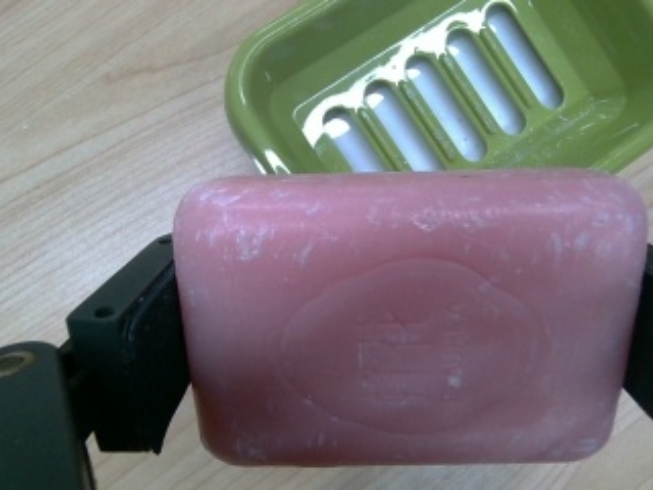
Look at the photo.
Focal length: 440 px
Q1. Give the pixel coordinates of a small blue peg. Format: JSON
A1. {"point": null}

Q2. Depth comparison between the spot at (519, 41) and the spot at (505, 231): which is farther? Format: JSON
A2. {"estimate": "spot at (519, 41)"}

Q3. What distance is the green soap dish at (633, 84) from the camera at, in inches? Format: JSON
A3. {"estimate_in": 5.5}

